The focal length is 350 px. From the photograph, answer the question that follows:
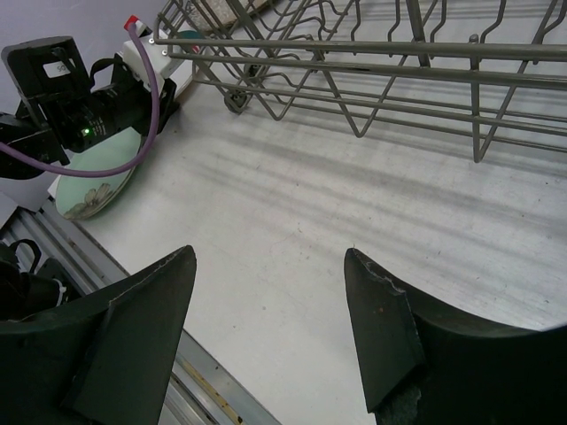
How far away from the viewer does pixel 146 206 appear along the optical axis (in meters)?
0.51

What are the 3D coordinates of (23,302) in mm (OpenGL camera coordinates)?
(-325, -105, -428)

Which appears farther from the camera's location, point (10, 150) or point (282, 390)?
point (10, 150)

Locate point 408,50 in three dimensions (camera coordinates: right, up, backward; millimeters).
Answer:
(70, 94, -193)

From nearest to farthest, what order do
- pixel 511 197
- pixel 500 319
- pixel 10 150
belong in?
pixel 500 319 → pixel 511 197 → pixel 10 150

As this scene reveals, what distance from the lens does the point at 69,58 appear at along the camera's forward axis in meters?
0.36

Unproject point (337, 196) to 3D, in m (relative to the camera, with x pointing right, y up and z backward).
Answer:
(0.056, 0.023, -0.364)

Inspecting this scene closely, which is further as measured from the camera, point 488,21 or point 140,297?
point 488,21

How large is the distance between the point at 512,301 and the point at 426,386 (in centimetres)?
23.6

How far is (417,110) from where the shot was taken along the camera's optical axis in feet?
1.08

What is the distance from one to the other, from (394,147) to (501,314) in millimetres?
183

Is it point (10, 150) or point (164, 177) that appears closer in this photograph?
point (10, 150)

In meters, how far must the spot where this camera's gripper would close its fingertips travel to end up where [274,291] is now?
0.21

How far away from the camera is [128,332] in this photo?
0.283 feet

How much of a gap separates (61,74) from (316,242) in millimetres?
320

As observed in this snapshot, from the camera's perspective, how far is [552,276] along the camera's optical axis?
0.815ft

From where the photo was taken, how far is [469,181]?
306 millimetres

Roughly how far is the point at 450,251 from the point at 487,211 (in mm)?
46

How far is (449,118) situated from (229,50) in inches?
16.39

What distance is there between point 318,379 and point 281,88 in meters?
0.36

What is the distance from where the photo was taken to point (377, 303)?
0.10 meters

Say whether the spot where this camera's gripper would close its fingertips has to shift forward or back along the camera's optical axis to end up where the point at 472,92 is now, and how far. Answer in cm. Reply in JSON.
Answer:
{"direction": "forward", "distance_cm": 6.7}

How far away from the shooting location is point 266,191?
1.352 ft

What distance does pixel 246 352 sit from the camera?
1.098ft

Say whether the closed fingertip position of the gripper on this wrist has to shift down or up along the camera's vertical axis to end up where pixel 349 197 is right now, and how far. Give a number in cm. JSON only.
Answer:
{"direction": "up", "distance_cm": 3.7}

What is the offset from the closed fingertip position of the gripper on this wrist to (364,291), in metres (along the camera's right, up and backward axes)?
(0.033, -0.008, 0.034)

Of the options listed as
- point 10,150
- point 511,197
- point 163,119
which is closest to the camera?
point 511,197
